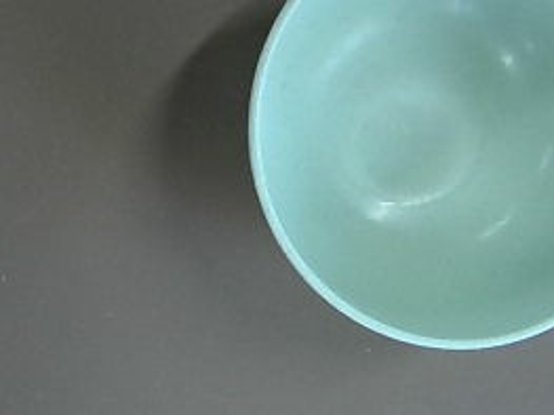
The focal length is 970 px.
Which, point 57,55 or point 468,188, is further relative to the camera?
point 468,188

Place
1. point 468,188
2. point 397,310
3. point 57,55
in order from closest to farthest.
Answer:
point 397,310
point 57,55
point 468,188

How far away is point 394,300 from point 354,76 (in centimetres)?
8.1

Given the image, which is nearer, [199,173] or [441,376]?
[199,173]

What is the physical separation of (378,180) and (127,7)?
0.350ft

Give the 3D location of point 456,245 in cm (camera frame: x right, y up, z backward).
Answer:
(6.2, -1.3, -34.3)

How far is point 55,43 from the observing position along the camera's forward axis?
0.33m

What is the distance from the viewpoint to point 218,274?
34.4 centimetres

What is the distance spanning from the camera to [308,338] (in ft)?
1.16

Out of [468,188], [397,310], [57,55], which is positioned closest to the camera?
[397,310]

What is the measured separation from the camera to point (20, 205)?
0.33 meters

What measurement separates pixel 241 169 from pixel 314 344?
0.07 metres

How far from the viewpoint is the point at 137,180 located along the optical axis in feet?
1.10

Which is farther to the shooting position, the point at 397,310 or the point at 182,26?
the point at 182,26

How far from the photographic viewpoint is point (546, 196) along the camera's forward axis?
13.23 inches

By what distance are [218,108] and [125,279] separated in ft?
0.22

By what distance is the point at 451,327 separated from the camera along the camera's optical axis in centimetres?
30.6

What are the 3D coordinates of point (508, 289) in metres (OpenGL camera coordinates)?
(0.075, -0.026, -0.322)

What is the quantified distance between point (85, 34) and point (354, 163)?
0.341 feet

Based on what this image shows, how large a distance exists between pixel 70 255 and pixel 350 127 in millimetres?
107

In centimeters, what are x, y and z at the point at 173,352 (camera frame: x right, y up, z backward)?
(-3.6, -5.1, -34.4)

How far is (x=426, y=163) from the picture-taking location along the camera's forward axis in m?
0.35

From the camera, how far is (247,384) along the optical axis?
1.147ft
